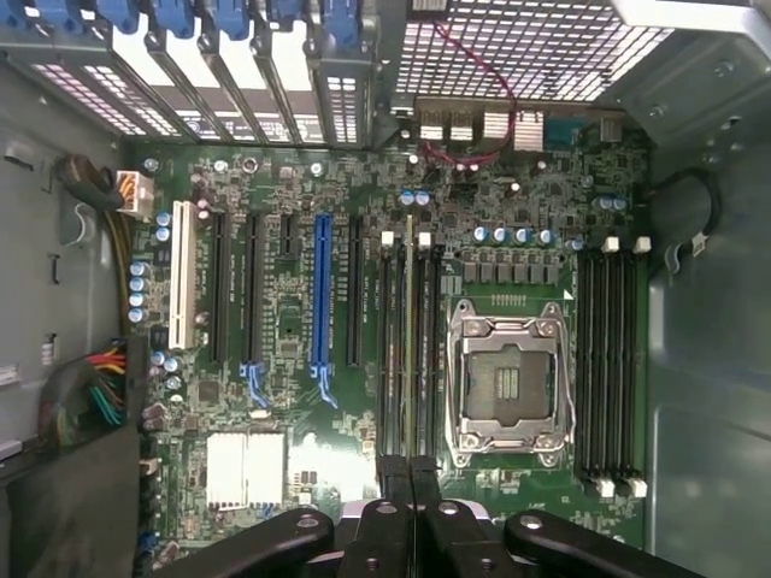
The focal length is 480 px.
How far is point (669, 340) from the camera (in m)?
0.290
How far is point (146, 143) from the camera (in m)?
0.290
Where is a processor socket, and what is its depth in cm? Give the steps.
Pixel: (505, 379)
Endpoints: (510, 317), (510, 452)
Apparent size = 452 - 317 = 135 px
Real size ~ 8.4 cm
Depth = focal length * real size / apparent size = 480 * 8.4 / 135 = 29.9 cm
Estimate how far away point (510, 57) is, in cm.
22.0
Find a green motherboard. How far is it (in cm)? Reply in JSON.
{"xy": [290, 325], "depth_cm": 29.3}
